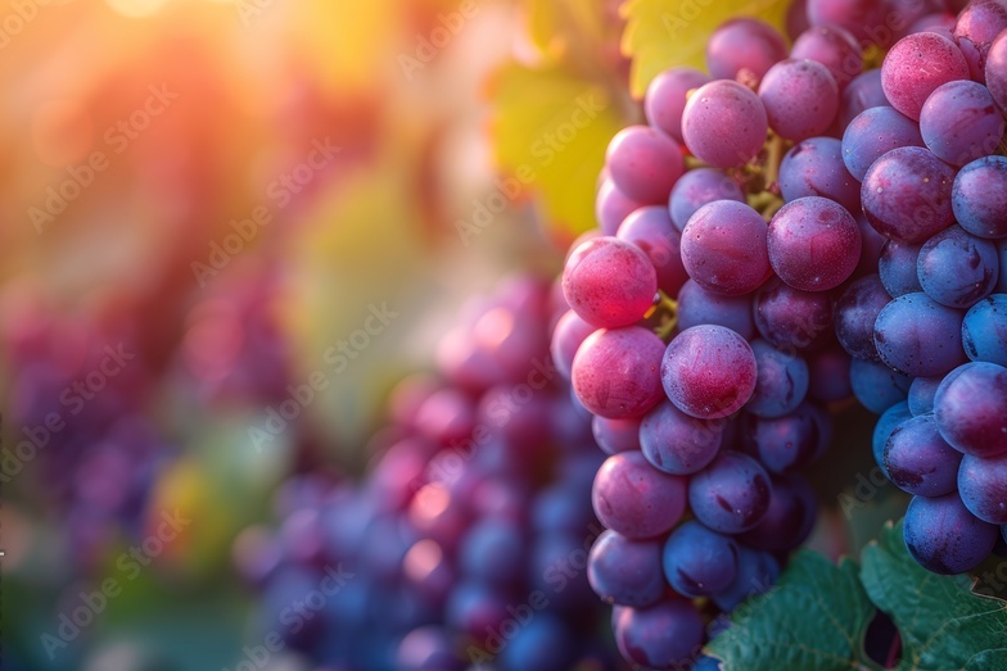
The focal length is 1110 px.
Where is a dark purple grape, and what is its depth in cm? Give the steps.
Pixel: (947, 534)
Edge pixels: (904, 516), (989, 553)
Apparent size = √((989 − 904)² + (553 − 516)²) = 93 px
True size ≈ 1.7 cm
Depth = focal length × true size / apparent size = 1110 × 1.7 / 93 = 20.3 cm
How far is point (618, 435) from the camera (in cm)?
23.5
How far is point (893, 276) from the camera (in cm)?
20.8
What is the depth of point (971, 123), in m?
0.199
